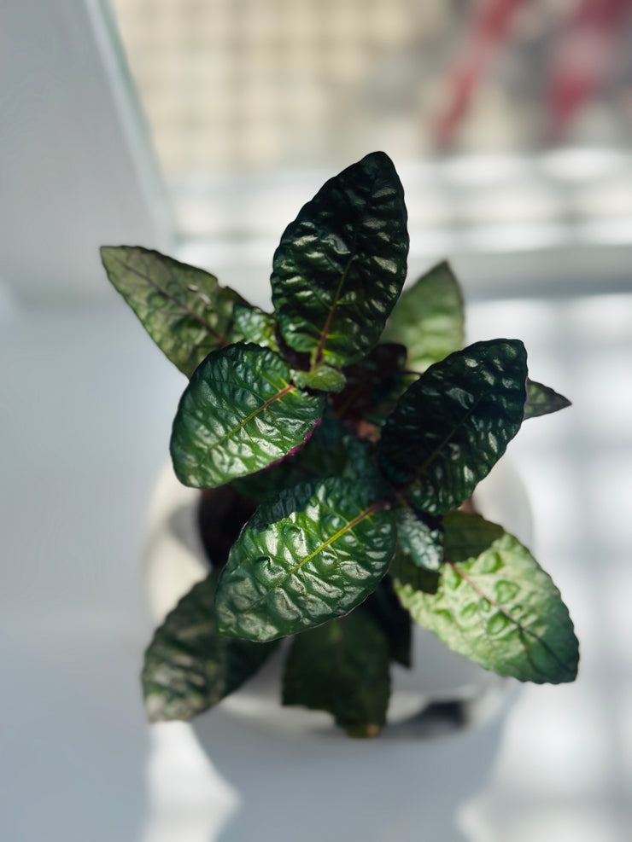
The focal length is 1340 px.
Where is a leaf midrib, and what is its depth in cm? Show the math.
Pixel: (343, 277)
Edge pixels: (314, 364), (376, 173)
Size in pixels = √((376 − 314)² + (364 − 173)²) = 201 px
Actual size ≈ 5.6 cm
Distance from the camera = focal length × actual size ÷ size in pixels = 1340 × 5.6 ÷ 201 = 37.3 cm
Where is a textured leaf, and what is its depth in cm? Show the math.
Pixel: (342, 263)
Edge pixels: (312, 360), (378, 152)
Size in pixels = √((378 − 312)² + (360 − 152)²) = 218 px
Actual size ≈ 5.8 cm
Distance from the camera = focal length × actual size ÷ size in pixels = 1340 × 5.8 ÷ 218 = 35.7 cm
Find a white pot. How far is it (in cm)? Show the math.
Pixel: (412, 688)
Edge pixels: (145, 569), (514, 685)
Size in pixels = √((514 − 145)² + (685 − 569)²) = 387 px
Actual size ≈ 13.0 cm
Distance from the camera = focal length × actual size ÷ size in pixels = 1340 × 13.0 ÷ 387 = 45.0 cm
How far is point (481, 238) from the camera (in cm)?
57.2
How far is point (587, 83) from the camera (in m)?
0.512
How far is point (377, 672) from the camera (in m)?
0.416
